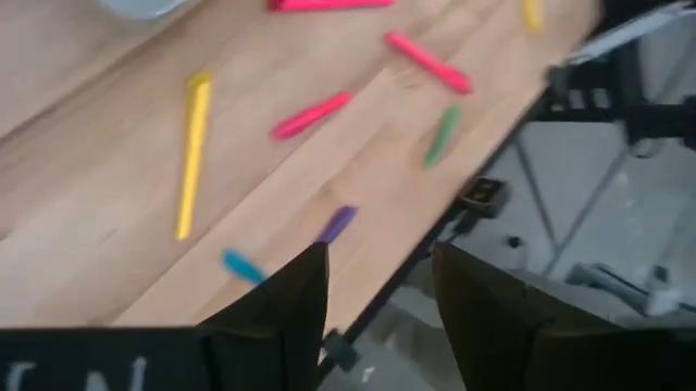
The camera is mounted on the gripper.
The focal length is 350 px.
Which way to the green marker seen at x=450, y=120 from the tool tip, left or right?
Right.
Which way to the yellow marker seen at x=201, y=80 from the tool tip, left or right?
Left.
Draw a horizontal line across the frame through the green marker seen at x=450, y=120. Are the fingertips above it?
No.
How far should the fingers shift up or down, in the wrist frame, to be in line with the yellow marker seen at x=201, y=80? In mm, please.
49 mm up in the tool frame.
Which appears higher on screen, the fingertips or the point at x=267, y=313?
The fingertips are higher in the image.
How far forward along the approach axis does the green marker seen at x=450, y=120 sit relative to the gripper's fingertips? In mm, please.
Still 350 mm.
